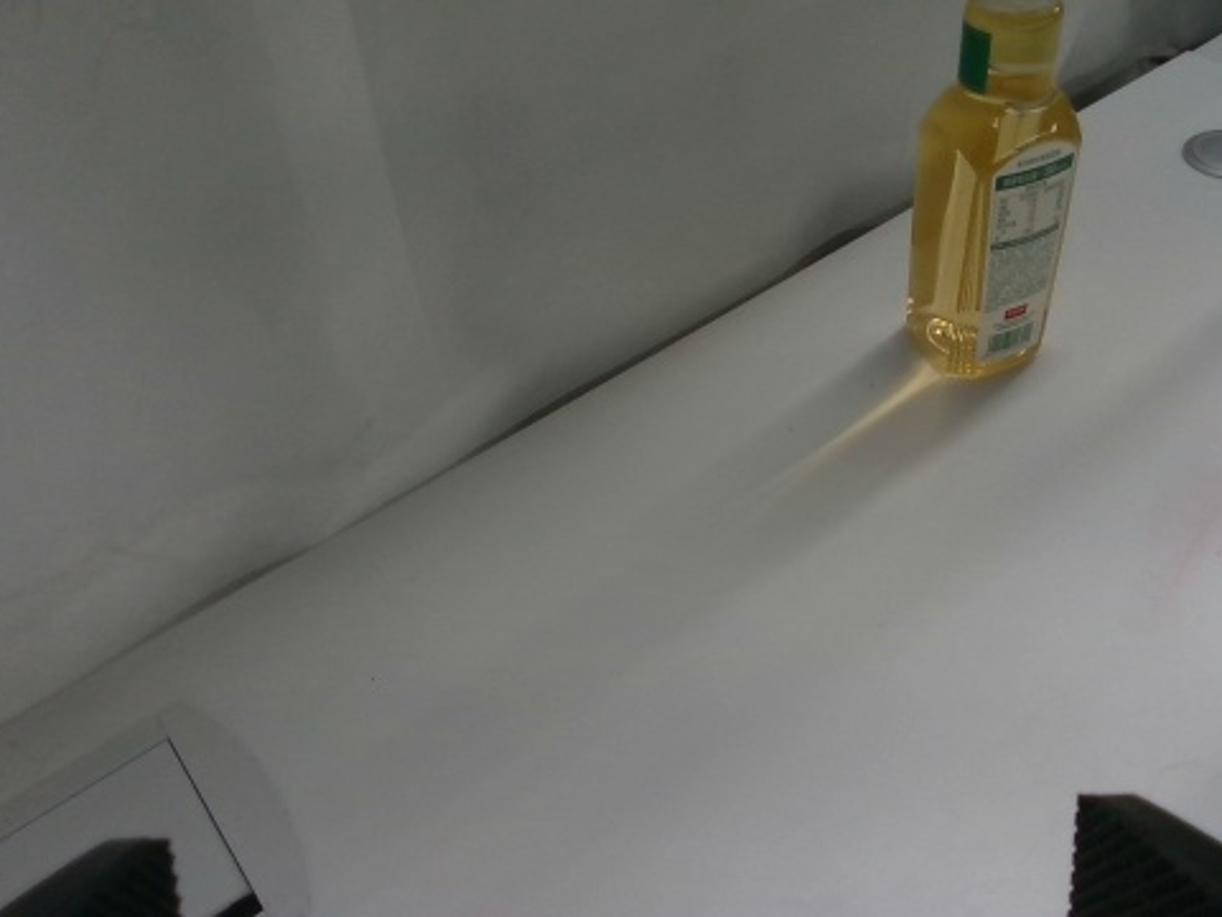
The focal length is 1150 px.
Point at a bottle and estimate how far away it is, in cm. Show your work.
Position in the image: (999, 136)
Edge pixels: (918, 181), (1070, 194)
Size in the image = √((1070 − 918)² + (194 − 181)²) = 153 px
Real size ≈ 6.2 cm
Distance = focal length × real size ÷ size in the image = 1150 × 6.2 ÷ 153 = 46.6 cm
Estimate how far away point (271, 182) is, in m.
0.395
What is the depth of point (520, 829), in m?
0.433
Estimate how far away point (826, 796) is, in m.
0.422
